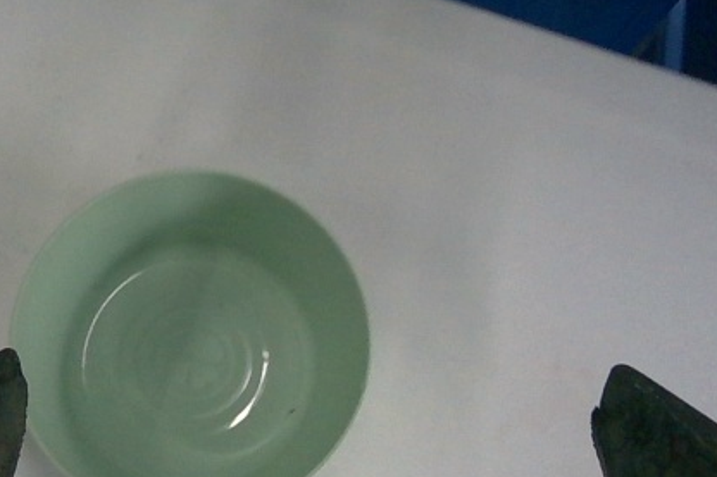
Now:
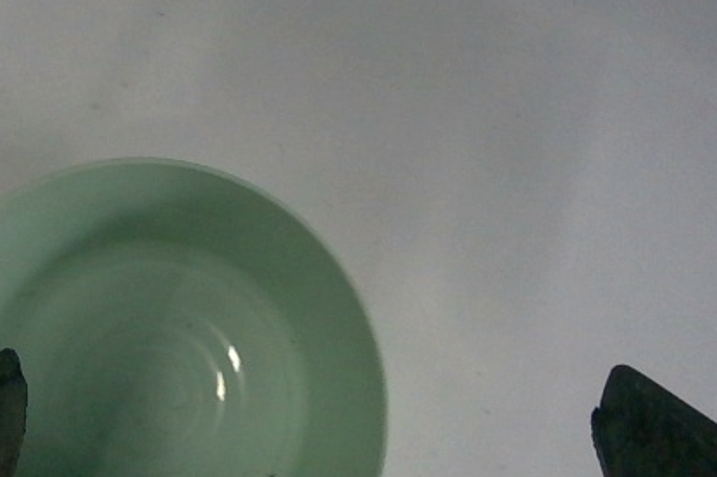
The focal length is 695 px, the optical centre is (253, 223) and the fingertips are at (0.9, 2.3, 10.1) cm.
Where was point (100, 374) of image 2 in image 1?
[157, 343]
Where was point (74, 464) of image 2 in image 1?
[142, 409]
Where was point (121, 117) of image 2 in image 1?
[160, 164]
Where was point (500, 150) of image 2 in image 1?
[449, 174]
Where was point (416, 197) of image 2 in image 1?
[388, 208]
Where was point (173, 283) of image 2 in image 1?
[207, 274]
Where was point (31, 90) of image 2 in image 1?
[93, 148]
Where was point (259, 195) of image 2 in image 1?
[270, 196]
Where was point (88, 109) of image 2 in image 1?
[135, 159]
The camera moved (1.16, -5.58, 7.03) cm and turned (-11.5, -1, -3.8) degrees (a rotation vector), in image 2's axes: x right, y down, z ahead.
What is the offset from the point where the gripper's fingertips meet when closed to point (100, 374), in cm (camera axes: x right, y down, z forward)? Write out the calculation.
Same point in image 1: (157, 343)
Lens distortion: small
With the camera's turn undone = (157, 343) rotated by (11.5, 1, 3.8) degrees = (168, 196)
Parallax in y = 196 − 374 = -178 px
Pixels from centre = 196 − 223 = -27 px
Depth = (focal length × move down − pixels from centre × move ahead) / parallax = (695 × (-5.58) − (-27) × 7.03) / (-178) = (-3878.1 − (-189.81)) / (-178) = -3688.29 / (-178) = 20.7 cm
Right of the camera = (x − centre x) × depth / focal length = (100 − 253) × 20.7 / 695 = -4.6 cm
Down from the camera = (y − centre y) × depth / focal length = (374 − 223) × 20.7 / 695 = 4.5 cm
Offset = (right, down, depth) − fingertips = (-4.6, 4.5, 20.7) − (0.9, 2.3, 10.1) = (-5.5, 2.2, 10.6) cm
Between the fingers? no
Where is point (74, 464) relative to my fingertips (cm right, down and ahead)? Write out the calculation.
Same point in image 1: (142, 409)
Lens distortion: small
With the camera's turn undone = (142, 409) rotated by (11.5, 1, 3.8) degrees = (151, 258)
Parallax in y = 258 − 464 = -206 px
Pixels from centre = 258 − 223 = 35 px
Depth = (focal length × move down − pixels from centre × move ahead) / parallax = (695 × (-5.58) − 35 × 7.03) / (-206) = (-3878.1 − 246.05) / (-206) = -4124.15 / (-206) = 20.0 cm
Right of the camera = (x − centre x) × depth / focal length = (74 − 253) × 20.0 / 695 = -5.2 cm
Down from the camera = (y − centre y) × depth / focal length = (464 − 223) × 20.0 / 695 = 6.9 cm
Offset = (right, down, depth) − fingertips = (-5.2, 6.9, 20.0) − (0.9, 2.3, 10.1) = (-6.1, 4.6, 9.9) cm
Between the fingers? no
